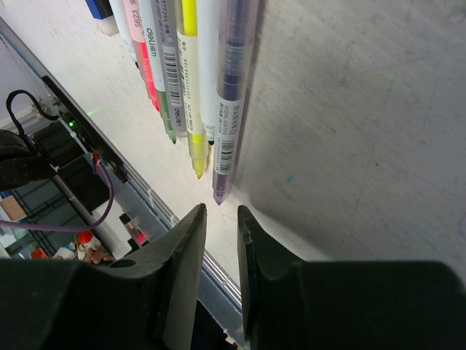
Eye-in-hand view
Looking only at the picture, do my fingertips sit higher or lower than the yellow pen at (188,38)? lower
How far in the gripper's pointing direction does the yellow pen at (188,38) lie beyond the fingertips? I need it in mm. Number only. 10
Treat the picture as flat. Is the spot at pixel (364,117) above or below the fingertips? above
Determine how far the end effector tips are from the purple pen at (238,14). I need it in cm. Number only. 9.7
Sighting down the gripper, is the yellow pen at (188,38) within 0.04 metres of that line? no
